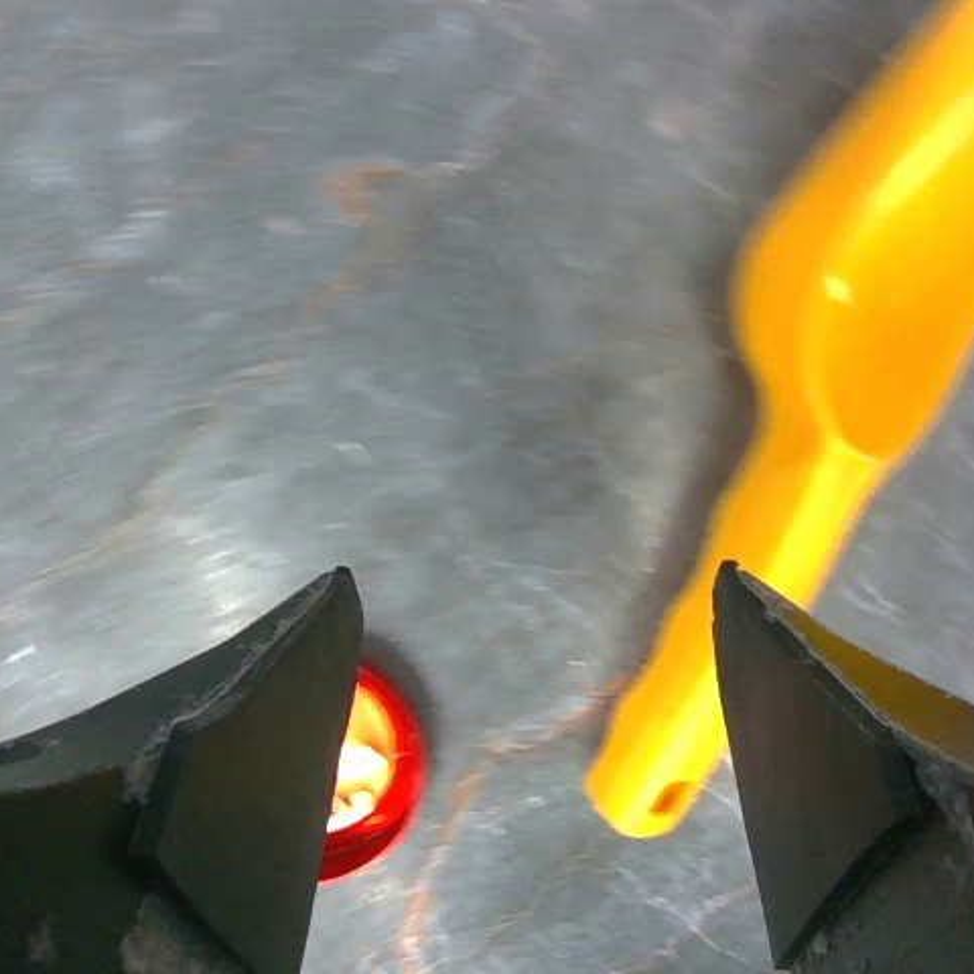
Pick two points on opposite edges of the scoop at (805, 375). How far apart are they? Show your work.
Actual size ≈ 4.9 cm
Edges: (736, 334), (915, 441)
Size in the image = √((915 − 736)² + (441 − 334)²) = 209 px
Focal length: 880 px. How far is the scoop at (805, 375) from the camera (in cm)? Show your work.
Distance = focal length × actual size ÷ size in the image = 880 × 4.9 ÷ 209 = 20.6 cm
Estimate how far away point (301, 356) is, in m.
0.225
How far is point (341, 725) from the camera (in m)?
0.134
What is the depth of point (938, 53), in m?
0.175
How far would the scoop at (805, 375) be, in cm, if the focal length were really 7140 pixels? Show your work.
Distance = focal length × actual size ÷ size in the image = 7140 × 4.9 ÷ 209 = 167.4 cm
